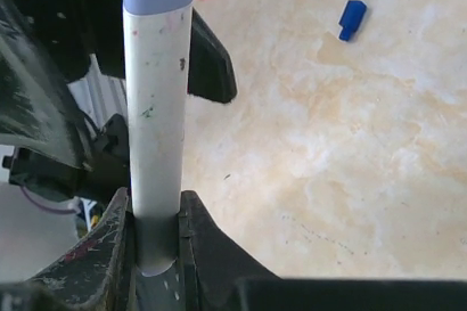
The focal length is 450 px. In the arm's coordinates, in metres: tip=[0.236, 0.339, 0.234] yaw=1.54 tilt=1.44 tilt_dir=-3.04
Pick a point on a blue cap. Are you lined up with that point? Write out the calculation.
Blue cap: pixel (355, 8)
Going straight down, the gripper lands at: (164, 195)
Gap right in the picture ≈ 0.014 m
Gap up in the picture ≈ 0.217 m
Picture right, in the arm's axes = (cos(yaw), sin(yaw)) = (cos(1.54), sin(1.54)) = (0.031, 1.000)
Picture up, in the arm's axes = (-sin(yaw), cos(yaw)) = (-1.000, 0.031)
Move = gap right × picture right + gap up × picture up = 0.014 × (0.031, 1.000) + 0.217 × (-1.000, 0.031) = (-0.217, 0.021) m
Target = tip + move = (0.236, 0.339) + (-0.217, 0.021) = (0.019, 0.360) m
Length of the move = √((-0.217)² + 0.021²) = 0.218 m
Lined up (within 0.02 m)? 0.218 ≥ 0.02, so no
